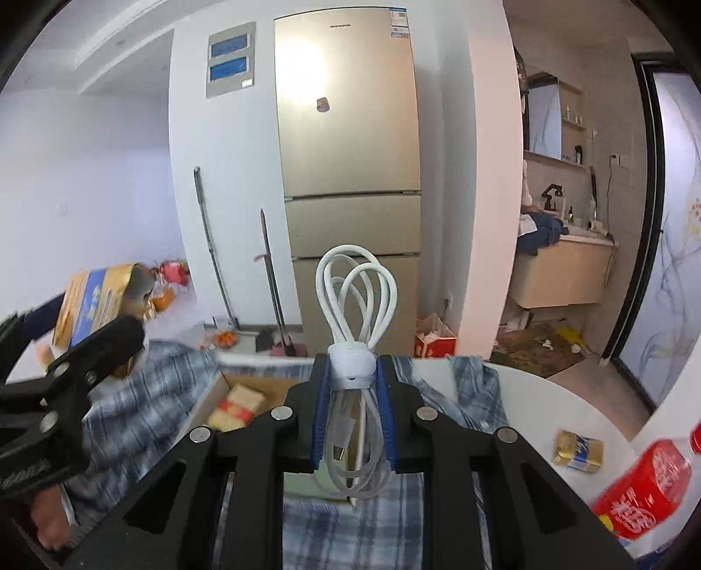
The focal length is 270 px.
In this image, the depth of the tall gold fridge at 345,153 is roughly 88.4cm.
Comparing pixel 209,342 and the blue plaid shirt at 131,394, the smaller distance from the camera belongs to the blue plaid shirt at 131,394.
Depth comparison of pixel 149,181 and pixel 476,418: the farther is pixel 149,181.
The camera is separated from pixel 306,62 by 71.7cm.
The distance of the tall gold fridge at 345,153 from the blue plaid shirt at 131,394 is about 95.2cm.
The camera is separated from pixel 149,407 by 33.3cm.
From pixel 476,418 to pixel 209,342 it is 186.0cm.
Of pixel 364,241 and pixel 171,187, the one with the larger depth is pixel 171,187.
